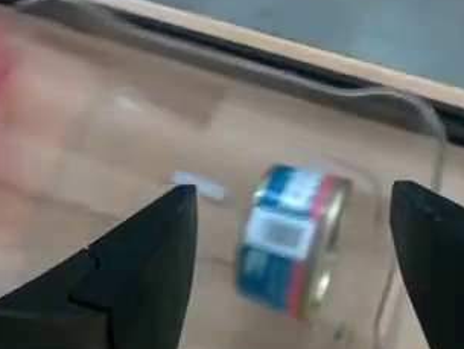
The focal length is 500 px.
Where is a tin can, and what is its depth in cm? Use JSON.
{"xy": [291, 243], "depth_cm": 24.5}
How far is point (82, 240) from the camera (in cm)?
34.5
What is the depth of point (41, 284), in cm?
6.4
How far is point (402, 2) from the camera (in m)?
1.367
